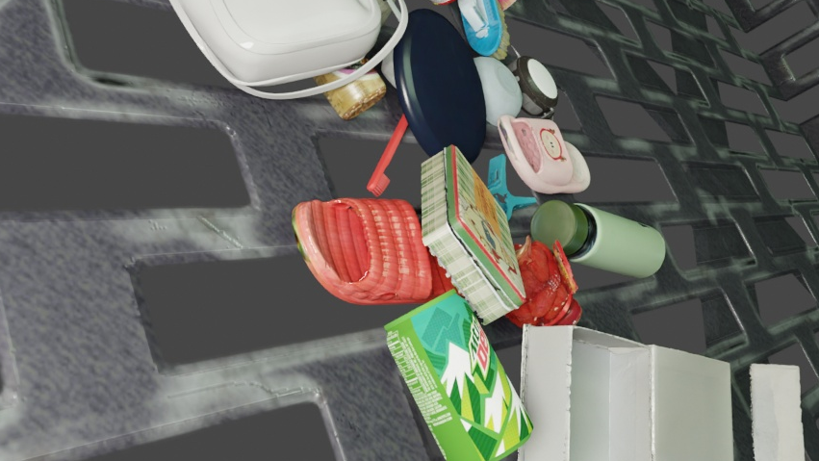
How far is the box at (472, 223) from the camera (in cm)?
90.1
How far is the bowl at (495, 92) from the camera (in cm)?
120.5
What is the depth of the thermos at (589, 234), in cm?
115.7
